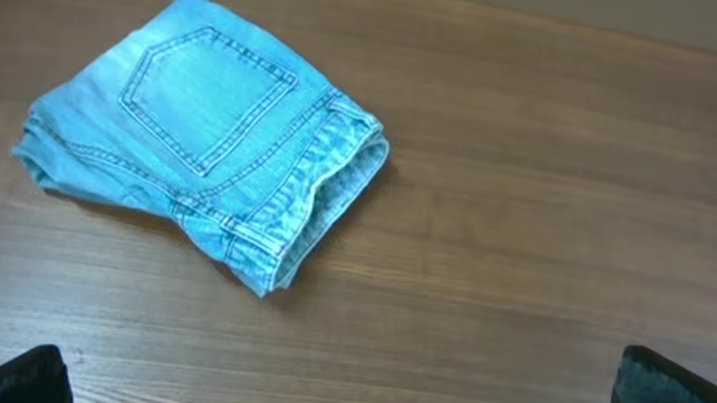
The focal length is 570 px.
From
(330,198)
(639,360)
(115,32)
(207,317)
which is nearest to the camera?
(639,360)

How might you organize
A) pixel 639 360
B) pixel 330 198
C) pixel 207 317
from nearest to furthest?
1. pixel 639 360
2. pixel 207 317
3. pixel 330 198

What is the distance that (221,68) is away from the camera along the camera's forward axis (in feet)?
1.68

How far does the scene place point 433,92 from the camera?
1.953 feet

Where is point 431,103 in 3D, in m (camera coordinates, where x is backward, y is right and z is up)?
(-0.589, 0.076, 0.103)

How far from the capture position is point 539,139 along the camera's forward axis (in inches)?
23.13

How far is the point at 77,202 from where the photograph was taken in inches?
18.82

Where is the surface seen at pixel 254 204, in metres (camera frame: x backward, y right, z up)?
(-0.442, -0.082, -0.002)

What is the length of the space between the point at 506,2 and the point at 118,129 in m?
0.47

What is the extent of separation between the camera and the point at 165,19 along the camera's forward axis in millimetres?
536

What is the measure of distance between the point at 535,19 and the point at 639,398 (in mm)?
657

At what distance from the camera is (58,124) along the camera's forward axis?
455 mm

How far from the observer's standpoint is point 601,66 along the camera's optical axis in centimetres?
65.3

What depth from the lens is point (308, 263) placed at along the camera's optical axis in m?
0.48

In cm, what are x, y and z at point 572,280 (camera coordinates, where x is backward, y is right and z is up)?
(-51.6, 19.3, -7.1)

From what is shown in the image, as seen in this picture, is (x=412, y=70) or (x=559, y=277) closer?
(x=559, y=277)

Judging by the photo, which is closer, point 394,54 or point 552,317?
point 552,317

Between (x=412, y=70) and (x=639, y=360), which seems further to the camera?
(x=412, y=70)

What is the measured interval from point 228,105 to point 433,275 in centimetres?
23.6

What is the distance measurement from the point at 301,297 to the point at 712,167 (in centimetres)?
46.3

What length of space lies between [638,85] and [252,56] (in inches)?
17.34

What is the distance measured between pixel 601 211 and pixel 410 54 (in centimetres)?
25.6

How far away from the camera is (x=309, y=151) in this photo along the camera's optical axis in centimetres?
47.4
